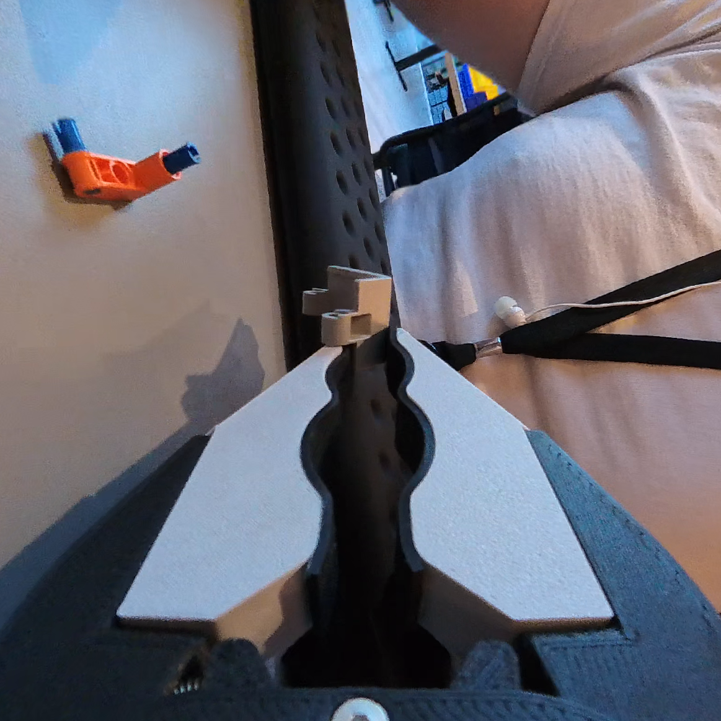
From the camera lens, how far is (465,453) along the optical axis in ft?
0.292

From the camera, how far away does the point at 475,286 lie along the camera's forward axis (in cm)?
29.6

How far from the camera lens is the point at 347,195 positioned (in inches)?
9.41

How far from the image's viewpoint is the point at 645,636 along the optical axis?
0.059m

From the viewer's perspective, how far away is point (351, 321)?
0.435 feet

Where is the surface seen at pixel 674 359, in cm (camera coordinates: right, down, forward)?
(16.1, 0.1, 24.7)

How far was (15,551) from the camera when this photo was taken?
3.42 inches

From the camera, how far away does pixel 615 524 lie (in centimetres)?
7.4

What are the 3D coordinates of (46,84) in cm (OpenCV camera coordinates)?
(-7.2, -6.3, 12.2)

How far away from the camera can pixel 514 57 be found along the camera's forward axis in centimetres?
37.6

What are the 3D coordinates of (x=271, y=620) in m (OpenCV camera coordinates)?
(-0.012, 0.036, 0.067)

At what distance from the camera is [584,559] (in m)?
0.069
